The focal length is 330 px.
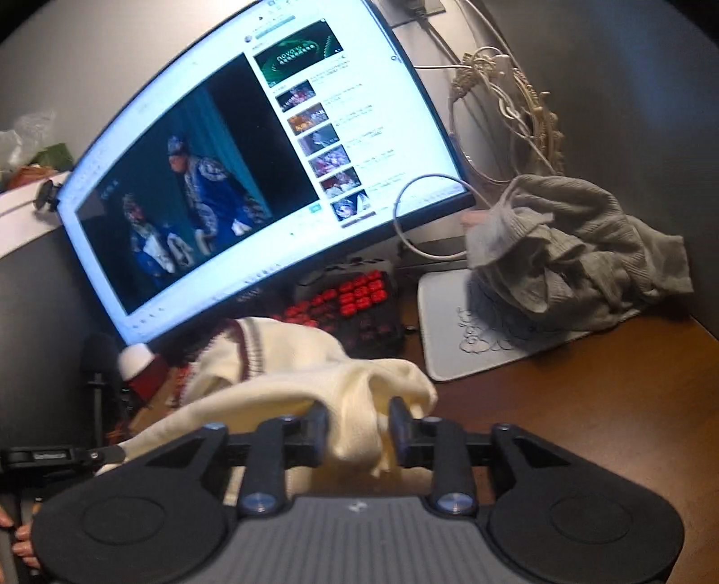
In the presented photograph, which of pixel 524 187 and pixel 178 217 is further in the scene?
pixel 178 217

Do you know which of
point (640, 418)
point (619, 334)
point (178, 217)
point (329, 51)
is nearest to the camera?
point (640, 418)

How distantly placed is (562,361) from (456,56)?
0.437 metres

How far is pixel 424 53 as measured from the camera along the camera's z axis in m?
0.360

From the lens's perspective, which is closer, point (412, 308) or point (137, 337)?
point (412, 308)

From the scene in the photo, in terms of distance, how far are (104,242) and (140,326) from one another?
16.0 cm

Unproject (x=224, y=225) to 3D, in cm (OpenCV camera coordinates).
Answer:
(-17.5, -12.9, 39.2)

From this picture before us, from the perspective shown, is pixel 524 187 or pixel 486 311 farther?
pixel 486 311

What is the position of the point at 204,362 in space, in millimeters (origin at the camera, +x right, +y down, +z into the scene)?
(-166, 39, 327)

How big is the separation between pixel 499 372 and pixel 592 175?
22.4 cm

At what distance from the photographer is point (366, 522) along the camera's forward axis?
52mm

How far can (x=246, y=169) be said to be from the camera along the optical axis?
35.6 centimetres

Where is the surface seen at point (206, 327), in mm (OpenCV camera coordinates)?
(-247, 4, 496)

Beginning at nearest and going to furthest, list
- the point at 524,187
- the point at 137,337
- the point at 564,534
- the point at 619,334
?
the point at 564,534 → the point at 619,334 → the point at 524,187 → the point at 137,337

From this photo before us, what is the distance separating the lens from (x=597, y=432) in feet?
0.524

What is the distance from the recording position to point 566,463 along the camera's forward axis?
0.068m

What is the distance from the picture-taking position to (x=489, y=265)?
0.817 feet

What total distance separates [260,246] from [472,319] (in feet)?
0.881

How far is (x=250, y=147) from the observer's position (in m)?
0.343

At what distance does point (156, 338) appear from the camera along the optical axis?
492 mm

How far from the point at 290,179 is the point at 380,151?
109 mm

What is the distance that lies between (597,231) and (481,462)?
23.4 cm

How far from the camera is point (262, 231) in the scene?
1.286ft
